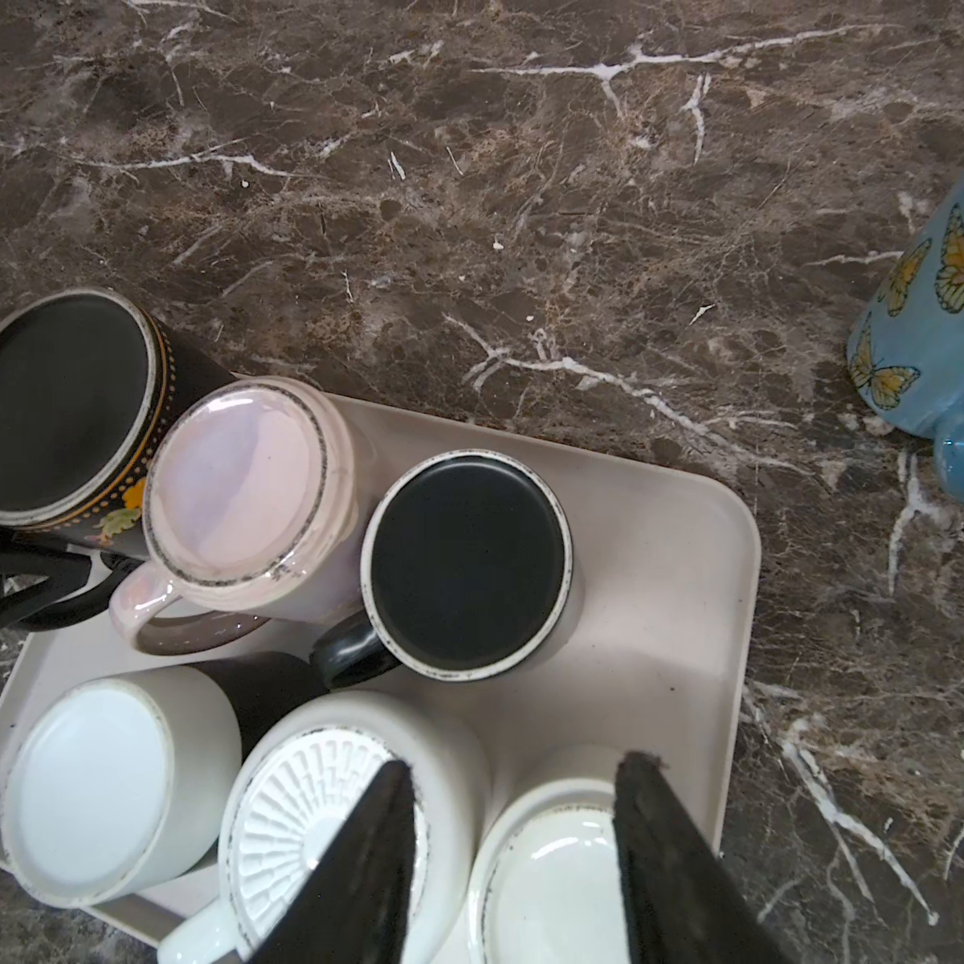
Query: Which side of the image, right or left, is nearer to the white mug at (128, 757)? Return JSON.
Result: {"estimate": "left"}
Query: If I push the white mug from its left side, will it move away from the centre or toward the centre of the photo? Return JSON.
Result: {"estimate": "toward the centre"}
